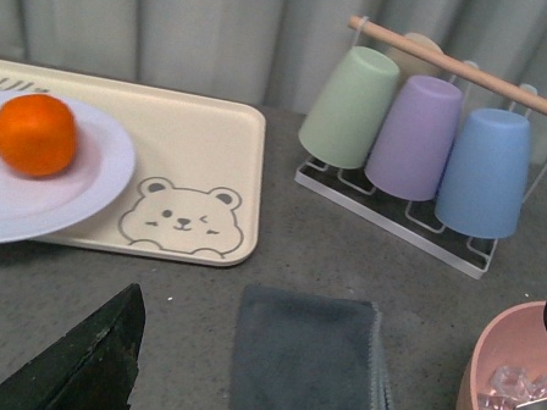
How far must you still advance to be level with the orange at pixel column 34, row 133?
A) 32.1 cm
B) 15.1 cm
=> A)
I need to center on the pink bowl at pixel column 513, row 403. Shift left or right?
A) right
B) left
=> A)
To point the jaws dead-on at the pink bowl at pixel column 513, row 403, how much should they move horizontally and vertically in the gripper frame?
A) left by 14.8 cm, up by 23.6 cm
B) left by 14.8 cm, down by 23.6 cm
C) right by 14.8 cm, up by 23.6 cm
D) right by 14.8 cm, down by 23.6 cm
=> D)
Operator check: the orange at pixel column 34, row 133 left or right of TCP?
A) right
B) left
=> B)
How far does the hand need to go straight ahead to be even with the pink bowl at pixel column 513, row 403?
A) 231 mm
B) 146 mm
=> B)
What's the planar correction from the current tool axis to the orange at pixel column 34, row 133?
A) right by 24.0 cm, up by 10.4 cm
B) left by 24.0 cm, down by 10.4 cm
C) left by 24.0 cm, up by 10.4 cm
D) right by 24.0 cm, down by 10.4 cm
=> B)
